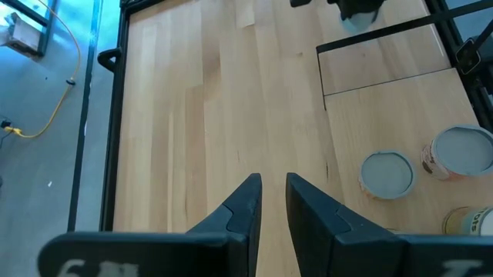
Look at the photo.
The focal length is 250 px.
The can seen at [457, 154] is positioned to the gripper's right.
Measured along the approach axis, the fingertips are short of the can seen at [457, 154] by 18.3 cm.
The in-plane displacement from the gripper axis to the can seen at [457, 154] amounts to 24.6 cm right and 6.3 cm down.
